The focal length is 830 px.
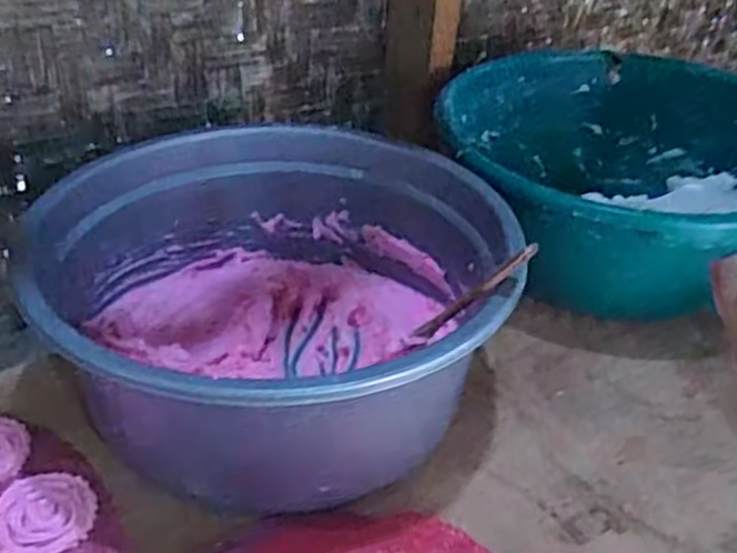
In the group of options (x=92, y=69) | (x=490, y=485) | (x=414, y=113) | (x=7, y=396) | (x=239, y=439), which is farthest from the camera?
(x=414, y=113)

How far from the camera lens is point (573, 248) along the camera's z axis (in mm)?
811

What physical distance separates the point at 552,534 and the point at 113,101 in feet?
2.14

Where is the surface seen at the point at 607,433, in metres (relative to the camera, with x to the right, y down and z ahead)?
(0.221, 0.145, 0.760)

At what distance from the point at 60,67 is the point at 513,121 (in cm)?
57.4

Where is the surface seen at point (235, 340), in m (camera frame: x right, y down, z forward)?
(-0.127, 0.061, 0.798)

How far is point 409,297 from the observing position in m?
0.87

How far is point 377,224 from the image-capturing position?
34.87 inches

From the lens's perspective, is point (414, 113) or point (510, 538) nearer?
point (510, 538)

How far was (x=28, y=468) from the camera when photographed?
2.307ft

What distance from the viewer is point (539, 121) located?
113.2 centimetres

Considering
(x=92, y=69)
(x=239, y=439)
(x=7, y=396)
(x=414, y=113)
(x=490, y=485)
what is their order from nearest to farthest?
1. (x=239, y=439)
2. (x=490, y=485)
3. (x=7, y=396)
4. (x=92, y=69)
5. (x=414, y=113)

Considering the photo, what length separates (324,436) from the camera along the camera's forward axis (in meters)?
0.62

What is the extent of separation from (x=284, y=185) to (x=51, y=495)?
39.9cm

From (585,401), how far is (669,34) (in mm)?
938

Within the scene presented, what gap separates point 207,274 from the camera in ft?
2.94

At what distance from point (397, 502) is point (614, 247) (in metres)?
0.32

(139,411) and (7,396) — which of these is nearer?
(139,411)

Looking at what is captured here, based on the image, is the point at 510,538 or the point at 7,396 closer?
the point at 510,538

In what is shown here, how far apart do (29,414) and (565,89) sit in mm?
779

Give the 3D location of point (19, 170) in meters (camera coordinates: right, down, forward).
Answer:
(-0.382, -0.116, 0.912)

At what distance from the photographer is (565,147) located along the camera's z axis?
1.15m

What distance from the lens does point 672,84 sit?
1081 mm
